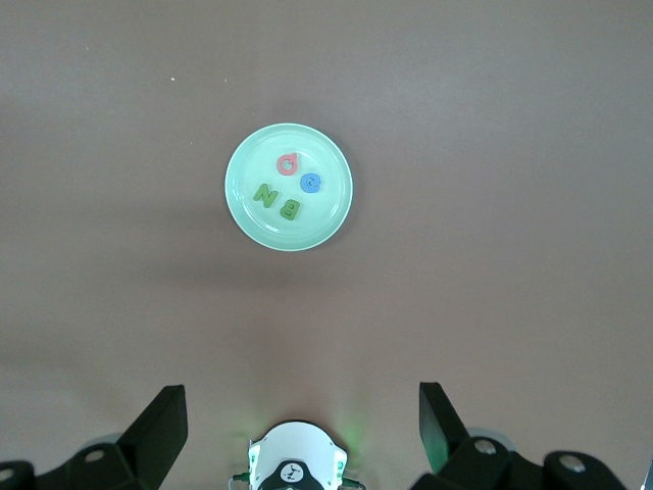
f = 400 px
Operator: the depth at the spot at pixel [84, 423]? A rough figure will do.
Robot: The z-distance from the camera to the spot at pixel [84, 423] is 0.76 metres.
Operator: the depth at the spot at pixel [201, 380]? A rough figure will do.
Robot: The z-distance from the camera to the spot at pixel [201, 380] is 0.73 metres.
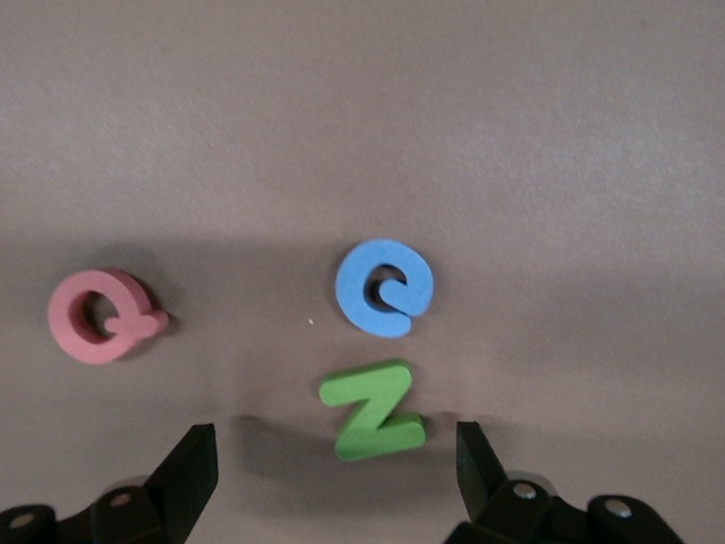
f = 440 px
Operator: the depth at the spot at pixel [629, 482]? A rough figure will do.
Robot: The z-distance from the camera to the spot at pixel [629, 482] is 0.15 metres.
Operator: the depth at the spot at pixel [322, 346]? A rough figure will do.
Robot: The z-distance from the camera to the spot at pixel [322, 346] is 0.16 metres.
